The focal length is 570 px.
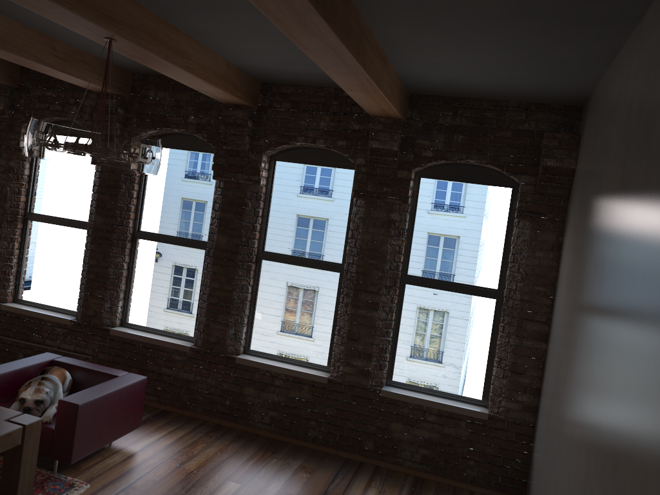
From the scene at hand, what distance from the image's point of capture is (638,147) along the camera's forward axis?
2.50m

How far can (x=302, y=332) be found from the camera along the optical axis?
221 inches

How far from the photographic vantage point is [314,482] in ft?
15.5

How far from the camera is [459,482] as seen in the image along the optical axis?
5.01 meters

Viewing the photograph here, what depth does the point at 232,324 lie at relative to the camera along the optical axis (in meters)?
5.67

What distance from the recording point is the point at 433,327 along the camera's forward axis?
5.27 m

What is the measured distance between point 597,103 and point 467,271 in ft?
6.20

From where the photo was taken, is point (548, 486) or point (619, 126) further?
point (548, 486)

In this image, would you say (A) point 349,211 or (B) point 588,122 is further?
(A) point 349,211

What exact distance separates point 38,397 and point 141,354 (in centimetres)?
164

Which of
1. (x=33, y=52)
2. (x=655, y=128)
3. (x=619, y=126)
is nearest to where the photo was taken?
(x=655, y=128)

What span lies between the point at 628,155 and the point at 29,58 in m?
4.48

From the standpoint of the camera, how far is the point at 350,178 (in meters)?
5.55

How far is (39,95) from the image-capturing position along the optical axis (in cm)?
632

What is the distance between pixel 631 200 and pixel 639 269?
1.38ft

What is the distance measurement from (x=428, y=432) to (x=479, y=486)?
611 millimetres

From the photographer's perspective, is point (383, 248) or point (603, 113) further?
point (383, 248)

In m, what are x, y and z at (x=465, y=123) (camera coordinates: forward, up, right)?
(5.02, 0.86, 1.19)

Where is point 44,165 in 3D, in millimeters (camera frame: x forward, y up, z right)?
(6565, 642, -3280)

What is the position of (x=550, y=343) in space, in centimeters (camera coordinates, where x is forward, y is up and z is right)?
(466, -100, 180)

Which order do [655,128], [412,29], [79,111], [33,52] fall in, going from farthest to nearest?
[79,111] > [33,52] > [412,29] > [655,128]

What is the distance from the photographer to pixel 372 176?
206 inches

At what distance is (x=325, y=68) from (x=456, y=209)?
2211mm
